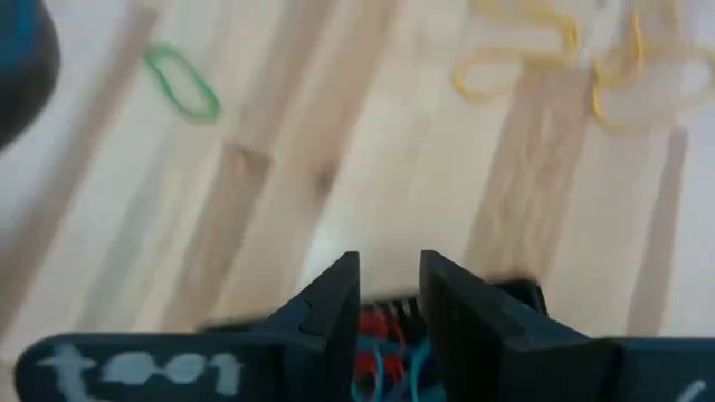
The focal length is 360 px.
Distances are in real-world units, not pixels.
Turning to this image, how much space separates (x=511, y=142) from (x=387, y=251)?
100 millimetres

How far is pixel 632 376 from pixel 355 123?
213mm

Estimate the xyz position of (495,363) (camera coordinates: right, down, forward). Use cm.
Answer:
(2.3, 2.7, 6.2)

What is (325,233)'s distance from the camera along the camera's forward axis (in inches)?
8.78

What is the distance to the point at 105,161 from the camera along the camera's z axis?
0.256m

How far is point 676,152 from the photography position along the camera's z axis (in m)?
0.205

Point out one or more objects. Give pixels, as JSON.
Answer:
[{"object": "black bin", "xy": [516, 295]}]

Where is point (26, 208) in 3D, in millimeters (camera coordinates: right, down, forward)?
(-239, 3, 257)

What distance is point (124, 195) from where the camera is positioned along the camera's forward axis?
9.75 inches

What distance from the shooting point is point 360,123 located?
0.235m

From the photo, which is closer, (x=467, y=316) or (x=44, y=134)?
(x=467, y=316)

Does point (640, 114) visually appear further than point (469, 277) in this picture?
Yes

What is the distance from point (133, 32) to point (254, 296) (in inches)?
8.90

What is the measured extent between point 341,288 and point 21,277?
0.284 meters

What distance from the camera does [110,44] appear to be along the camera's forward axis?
27.8 centimetres

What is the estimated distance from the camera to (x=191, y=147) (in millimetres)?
248

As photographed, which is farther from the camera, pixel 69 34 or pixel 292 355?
pixel 69 34

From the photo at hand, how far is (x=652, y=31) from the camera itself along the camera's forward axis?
221 millimetres
